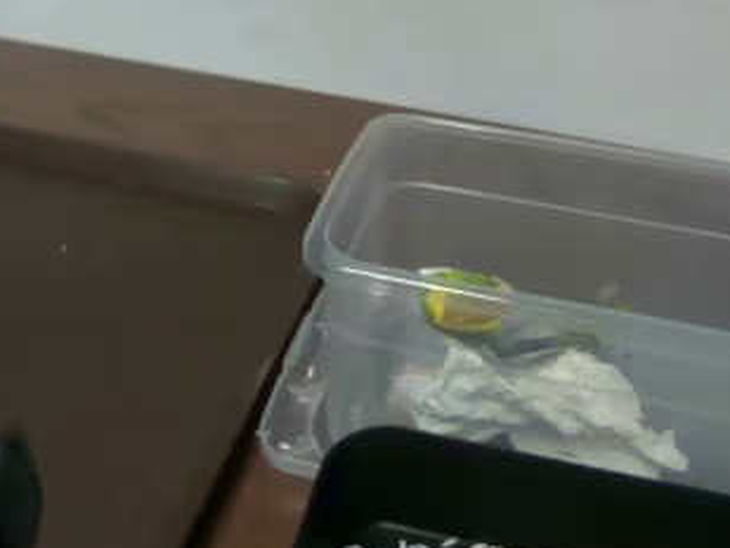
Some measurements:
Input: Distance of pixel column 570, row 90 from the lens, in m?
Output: 0.568 m
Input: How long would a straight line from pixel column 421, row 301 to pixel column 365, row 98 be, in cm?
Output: 38.1 cm
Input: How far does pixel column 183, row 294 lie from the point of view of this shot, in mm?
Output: 393 mm
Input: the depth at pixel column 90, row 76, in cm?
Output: 61.4 cm
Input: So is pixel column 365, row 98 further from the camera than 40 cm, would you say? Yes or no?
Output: yes
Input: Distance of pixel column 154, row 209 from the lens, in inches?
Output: 18.0 in
